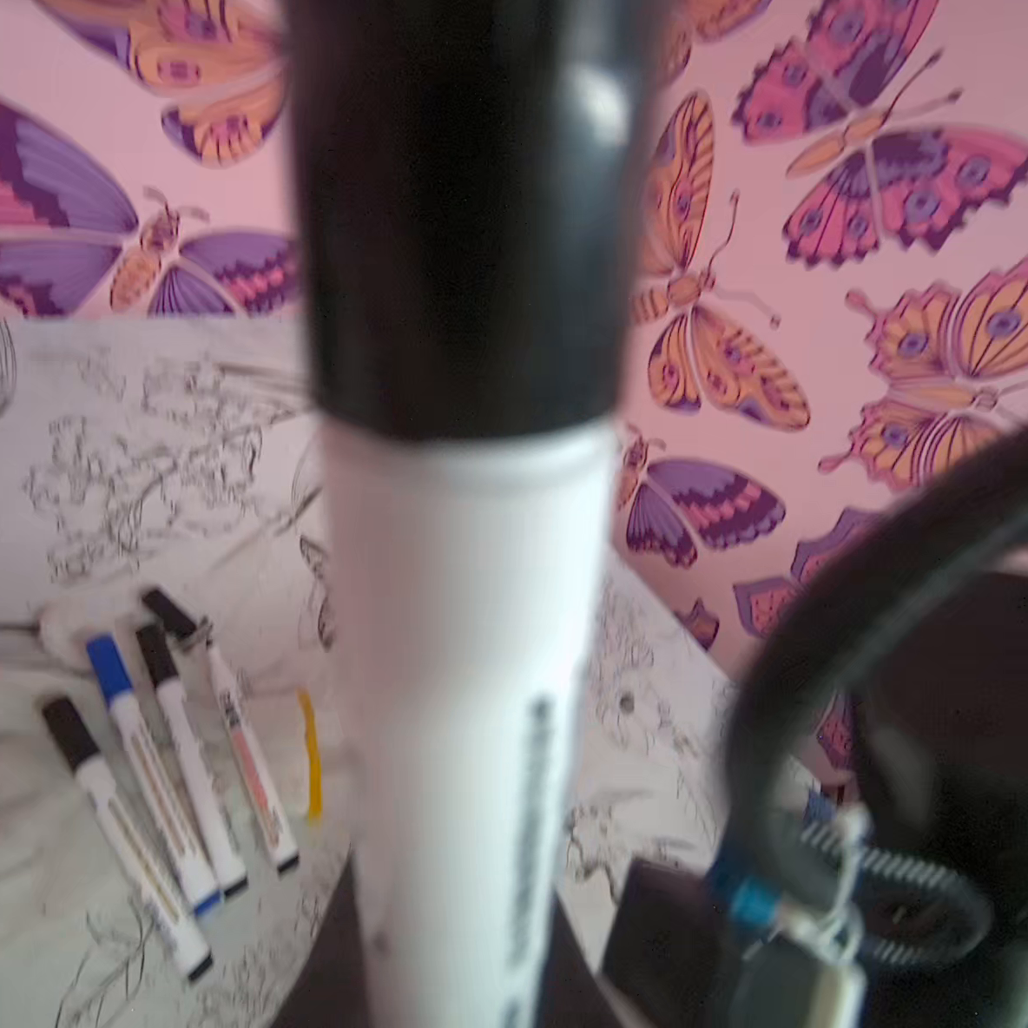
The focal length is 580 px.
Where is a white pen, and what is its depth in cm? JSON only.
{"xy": [189, 950], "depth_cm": 25.6}
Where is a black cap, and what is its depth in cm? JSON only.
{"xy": [67, 729], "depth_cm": 28.2}
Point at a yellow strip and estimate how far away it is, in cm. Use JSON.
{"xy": [311, 729], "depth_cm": 35.0}
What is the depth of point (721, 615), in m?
0.680
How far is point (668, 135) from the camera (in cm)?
60.5
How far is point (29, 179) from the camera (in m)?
0.397
